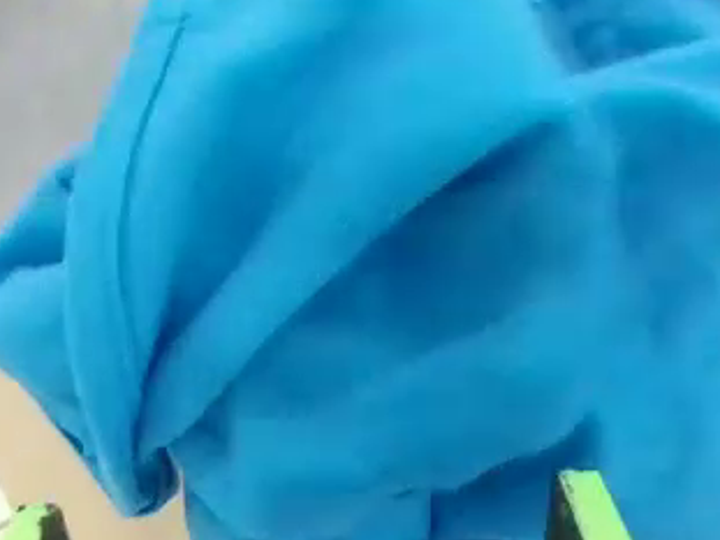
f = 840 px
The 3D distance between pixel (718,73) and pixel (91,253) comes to 12.8 cm.
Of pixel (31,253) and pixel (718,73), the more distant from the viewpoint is pixel (31,253).
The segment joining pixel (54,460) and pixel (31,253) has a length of 26.9 cm.
